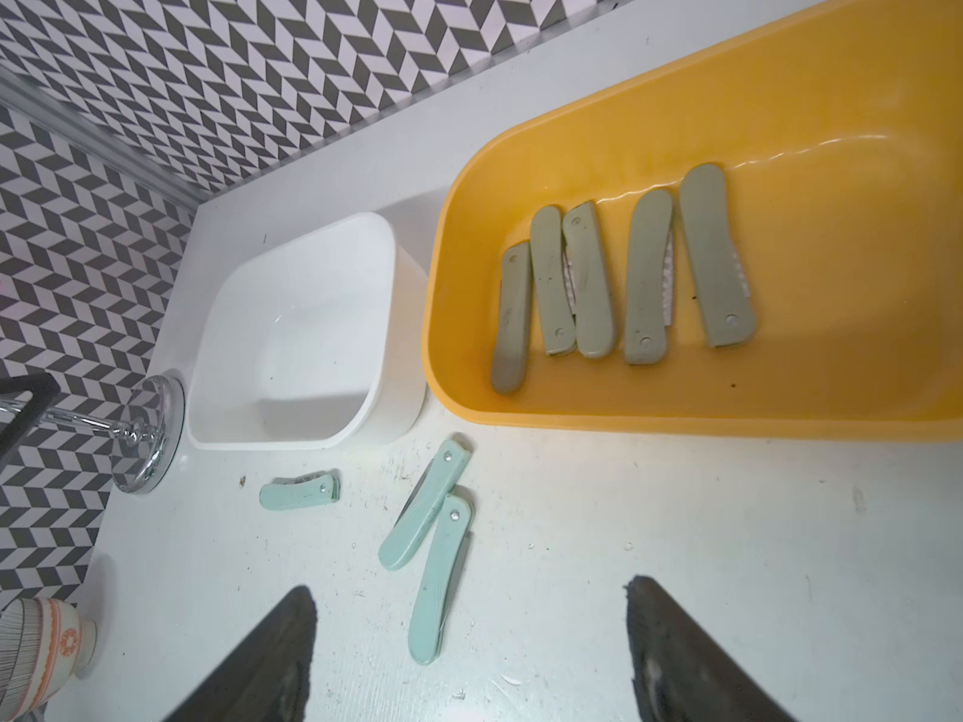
Prompt: gripper to the yellow box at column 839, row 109 move?? left right up down fwd back
Response: 7.4 in to the right / 4.2 in up / 6.4 in forward

Prompt: How far must the jaws travel forward to reach the level of the pale mint fruit knife at column 418, row 515?
Response: 5.4 in

Prompt: Do I correct left or right to get aligned with the pale mint fruit knife at column 418, row 515?
Response: left

